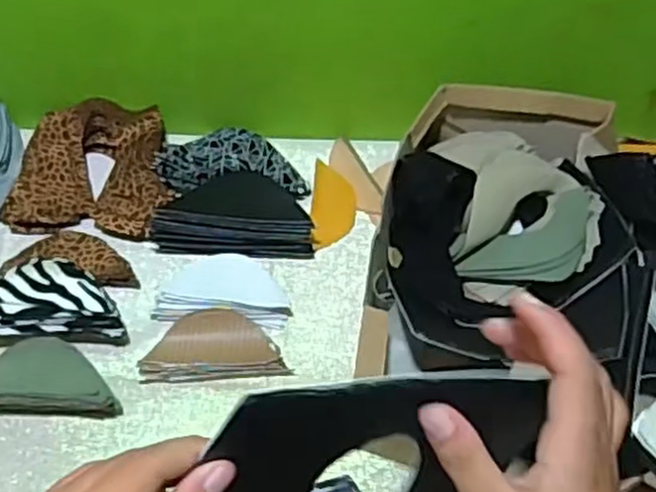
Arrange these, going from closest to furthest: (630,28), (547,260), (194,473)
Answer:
(194,473) → (547,260) → (630,28)

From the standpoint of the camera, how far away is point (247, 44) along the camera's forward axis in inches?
26.98

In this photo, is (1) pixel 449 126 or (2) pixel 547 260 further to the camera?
(1) pixel 449 126

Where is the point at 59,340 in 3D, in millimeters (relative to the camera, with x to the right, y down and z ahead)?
(-221, 78, 592)

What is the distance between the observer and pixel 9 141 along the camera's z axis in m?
0.72

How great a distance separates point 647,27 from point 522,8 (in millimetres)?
110

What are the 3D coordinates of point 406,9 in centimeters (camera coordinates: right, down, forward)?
(6.5, -20.1, 65.1)

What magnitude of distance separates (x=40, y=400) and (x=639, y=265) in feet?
1.55

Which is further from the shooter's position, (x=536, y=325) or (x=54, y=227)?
(x=54, y=227)

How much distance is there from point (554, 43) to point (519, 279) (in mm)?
225

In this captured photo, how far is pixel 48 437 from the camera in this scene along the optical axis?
1.952 ft

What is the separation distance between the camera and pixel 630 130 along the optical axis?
793mm

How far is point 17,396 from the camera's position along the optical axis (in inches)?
22.74

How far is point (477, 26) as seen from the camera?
2.204 feet

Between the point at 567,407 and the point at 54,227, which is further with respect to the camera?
the point at 54,227

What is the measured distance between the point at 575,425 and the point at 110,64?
55.9 cm

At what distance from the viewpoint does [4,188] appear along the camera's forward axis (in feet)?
2.33

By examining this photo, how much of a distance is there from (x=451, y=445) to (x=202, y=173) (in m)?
0.47

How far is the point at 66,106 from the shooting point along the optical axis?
75.2cm

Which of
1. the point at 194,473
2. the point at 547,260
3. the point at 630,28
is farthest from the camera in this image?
the point at 630,28

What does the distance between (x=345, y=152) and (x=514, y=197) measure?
7.83 inches

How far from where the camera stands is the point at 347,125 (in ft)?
2.52

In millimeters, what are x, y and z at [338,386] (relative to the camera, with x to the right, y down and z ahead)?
(4, 57, 303)
